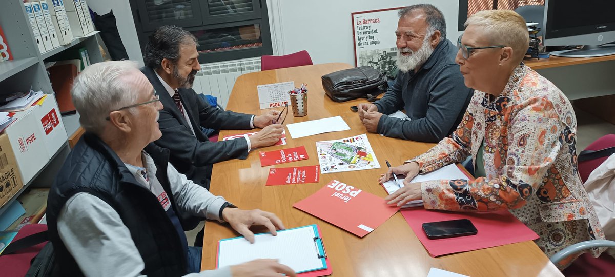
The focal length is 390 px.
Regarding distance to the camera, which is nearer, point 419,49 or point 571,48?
point 419,49

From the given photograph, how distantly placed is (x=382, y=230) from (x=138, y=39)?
3.64 meters

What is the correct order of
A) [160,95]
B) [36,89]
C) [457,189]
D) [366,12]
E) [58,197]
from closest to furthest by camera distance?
1. [58,197]
2. [457,189]
3. [160,95]
4. [36,89]
5. [366,12]

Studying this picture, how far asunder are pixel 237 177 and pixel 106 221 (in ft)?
2.19

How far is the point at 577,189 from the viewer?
1.29 m

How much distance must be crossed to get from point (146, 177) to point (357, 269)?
799 millimetres

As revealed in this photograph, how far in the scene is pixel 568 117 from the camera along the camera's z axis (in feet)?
3.99

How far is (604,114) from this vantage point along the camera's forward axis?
3.74 m

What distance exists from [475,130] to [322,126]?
0.82m

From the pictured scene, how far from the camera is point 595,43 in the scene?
3191 millimetres

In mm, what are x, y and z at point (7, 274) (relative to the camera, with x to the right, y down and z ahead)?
(-914, 415, 1191)

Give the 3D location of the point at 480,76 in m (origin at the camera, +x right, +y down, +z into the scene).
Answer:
(0.60, -0.21, 1.34)

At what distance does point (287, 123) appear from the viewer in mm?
2203

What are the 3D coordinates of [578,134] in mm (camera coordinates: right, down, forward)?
(2459, -39, 3539)

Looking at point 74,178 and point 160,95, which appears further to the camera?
point 160,95

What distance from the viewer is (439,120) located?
181 cm

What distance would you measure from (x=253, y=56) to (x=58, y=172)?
3292 millimetres

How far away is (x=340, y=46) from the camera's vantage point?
4.25m

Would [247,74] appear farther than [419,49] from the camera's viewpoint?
Yes

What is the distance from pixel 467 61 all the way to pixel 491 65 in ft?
0.28

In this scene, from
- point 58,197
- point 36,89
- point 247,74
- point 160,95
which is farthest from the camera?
point 247,74

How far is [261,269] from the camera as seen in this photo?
1.03 metres

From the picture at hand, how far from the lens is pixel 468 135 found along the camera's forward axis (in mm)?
1578
